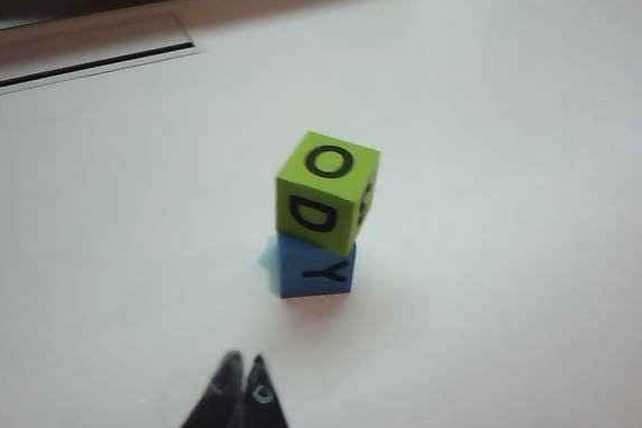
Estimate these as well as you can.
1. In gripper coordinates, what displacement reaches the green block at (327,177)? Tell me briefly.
Move 26 mm right, 68 mm down and 195 mm forward.
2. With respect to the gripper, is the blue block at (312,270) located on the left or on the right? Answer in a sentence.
Relative to the gripper, the blue block at (312,270) is on the right.
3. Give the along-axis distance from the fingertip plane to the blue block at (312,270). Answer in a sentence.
The forward distance from the fingertips along the gripper's axis to the blue block at (312,270) is 196 mm.
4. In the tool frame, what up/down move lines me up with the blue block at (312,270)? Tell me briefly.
Move 140 mm down.
